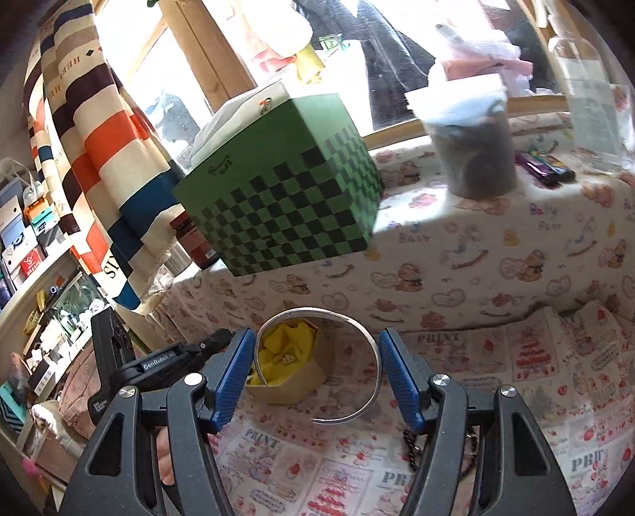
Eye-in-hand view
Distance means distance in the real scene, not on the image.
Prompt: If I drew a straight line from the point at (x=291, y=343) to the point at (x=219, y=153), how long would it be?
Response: approx 26.1 cm

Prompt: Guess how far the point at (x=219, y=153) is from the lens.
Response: It's about 17.8 cm away.

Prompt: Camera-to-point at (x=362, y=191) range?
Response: It's 21.0 cm away.

